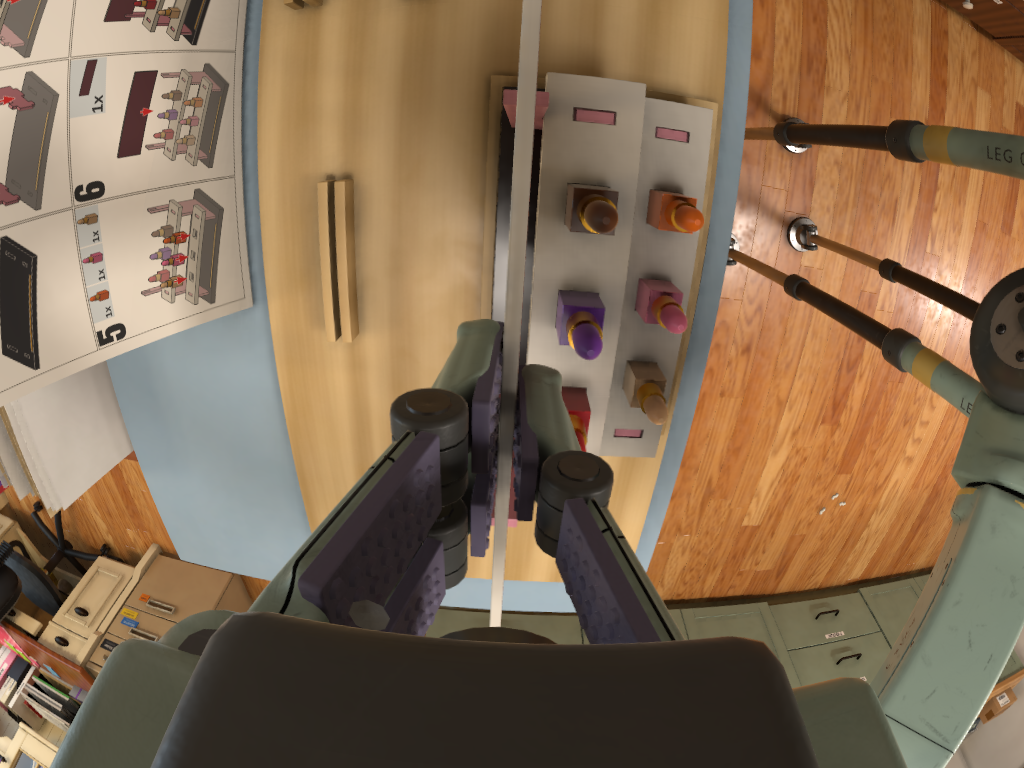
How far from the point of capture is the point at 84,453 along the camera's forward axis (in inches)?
16.53

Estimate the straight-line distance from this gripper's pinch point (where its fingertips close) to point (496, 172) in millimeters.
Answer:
234

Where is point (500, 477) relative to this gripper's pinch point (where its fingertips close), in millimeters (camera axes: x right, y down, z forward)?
(-2, 17, 2)

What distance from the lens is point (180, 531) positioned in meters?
0.501

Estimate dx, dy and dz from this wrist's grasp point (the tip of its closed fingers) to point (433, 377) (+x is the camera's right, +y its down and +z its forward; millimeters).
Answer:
(-61, -14, 253)

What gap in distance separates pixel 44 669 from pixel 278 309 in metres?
2.491

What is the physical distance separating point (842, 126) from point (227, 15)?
738 millimetres

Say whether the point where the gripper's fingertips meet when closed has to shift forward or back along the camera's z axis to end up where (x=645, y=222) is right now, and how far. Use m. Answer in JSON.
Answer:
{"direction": "forward", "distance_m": 0.138}

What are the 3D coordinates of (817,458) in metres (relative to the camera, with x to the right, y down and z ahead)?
(1.068, 0.261, 1.463)

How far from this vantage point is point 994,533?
175mm

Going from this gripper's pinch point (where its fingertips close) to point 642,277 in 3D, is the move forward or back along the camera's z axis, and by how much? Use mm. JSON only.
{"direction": "forward", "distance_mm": 153}

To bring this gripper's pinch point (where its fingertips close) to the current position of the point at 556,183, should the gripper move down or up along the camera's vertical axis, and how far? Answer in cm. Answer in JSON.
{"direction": "up", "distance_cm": 10.6}

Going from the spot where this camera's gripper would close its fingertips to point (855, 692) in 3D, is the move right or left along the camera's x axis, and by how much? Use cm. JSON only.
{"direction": "right", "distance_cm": 3.7}

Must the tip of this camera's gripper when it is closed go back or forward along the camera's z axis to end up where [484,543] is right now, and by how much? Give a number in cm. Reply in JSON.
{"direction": "back", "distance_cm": 2.1}

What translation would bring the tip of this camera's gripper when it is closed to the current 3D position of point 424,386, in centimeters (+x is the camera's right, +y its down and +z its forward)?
(-6.9, -0.7, 25.7)

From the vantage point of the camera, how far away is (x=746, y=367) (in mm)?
1319

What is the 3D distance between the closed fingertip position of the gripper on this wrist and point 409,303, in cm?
24.8

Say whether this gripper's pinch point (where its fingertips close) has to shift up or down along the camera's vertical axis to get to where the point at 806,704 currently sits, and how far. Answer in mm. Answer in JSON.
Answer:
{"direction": "down", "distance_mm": 22}

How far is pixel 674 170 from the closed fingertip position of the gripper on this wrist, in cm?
20.6

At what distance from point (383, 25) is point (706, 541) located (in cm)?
178.4
